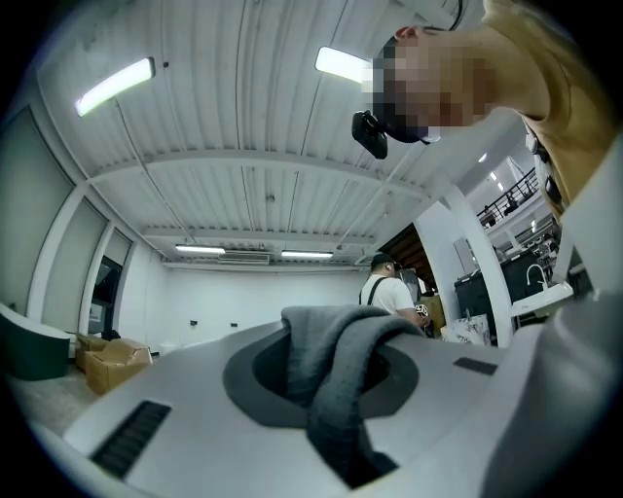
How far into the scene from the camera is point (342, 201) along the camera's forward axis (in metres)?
2.320

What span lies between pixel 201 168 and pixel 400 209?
10.600 feet

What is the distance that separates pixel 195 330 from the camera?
284.2 centimetres

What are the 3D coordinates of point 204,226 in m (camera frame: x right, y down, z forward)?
(-2.147, -0.443, 2.486)

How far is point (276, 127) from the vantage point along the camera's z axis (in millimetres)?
1240

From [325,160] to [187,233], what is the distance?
279.9 cm

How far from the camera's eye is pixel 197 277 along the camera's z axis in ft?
11.166

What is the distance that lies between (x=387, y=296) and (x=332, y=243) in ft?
7.421

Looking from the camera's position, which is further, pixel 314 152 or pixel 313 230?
pixel 313 230

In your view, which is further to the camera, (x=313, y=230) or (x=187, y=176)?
(x=313, y=230)

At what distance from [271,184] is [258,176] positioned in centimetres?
20.6

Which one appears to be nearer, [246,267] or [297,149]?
[297,149]

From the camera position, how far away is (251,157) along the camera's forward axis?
1334 millimetres

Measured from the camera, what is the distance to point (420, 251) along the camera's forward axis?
3.146 meters

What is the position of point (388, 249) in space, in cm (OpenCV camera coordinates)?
(198.5, 2.3, 367.5)

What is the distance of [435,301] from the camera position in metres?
1.926

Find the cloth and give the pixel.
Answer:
[341,389]

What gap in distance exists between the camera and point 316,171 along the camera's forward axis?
156.1cm
